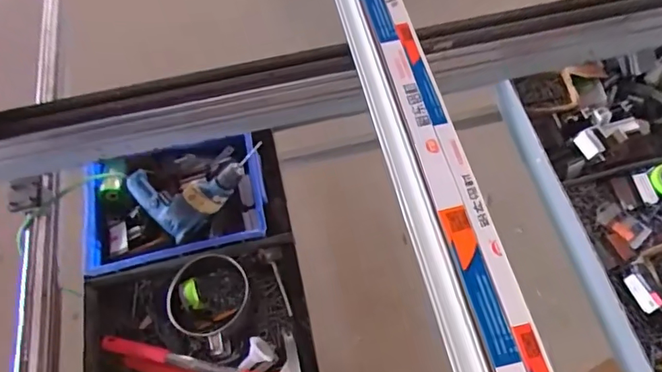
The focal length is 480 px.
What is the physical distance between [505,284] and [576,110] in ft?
2.398

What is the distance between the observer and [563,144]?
1.002m

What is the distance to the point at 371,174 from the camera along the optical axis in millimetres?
1239

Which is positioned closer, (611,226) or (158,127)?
(158,127)

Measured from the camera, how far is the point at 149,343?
0.895 meters

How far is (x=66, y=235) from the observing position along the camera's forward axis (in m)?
0.853

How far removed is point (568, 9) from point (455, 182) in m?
0.468

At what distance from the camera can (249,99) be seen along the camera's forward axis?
0.761m

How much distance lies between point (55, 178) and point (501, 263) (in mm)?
747

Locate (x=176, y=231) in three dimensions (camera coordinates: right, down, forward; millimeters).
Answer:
(-295, 87, 925)

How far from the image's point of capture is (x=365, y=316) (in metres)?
1.413

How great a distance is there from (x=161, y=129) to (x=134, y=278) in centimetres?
33.4

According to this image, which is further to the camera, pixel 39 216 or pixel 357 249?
pixel 357 249

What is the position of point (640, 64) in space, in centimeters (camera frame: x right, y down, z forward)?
(67.2, -26.4, 104.7)

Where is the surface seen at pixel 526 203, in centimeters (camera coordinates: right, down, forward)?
(56.2, 4.9, 138.5)

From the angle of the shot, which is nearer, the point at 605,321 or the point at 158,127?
the point at 158,127

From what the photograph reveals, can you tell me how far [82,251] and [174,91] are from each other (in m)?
0.353

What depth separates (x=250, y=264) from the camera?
3.150 ft

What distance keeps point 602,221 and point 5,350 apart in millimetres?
1307

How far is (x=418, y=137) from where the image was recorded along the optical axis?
21.02 inches

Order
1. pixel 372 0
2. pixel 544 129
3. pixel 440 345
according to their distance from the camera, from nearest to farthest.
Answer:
pixel 372 0 → pixel 544 129 → pixel 440 345

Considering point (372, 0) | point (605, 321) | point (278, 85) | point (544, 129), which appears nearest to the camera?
point (372, 0)

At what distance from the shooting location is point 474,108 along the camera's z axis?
1.208 meters
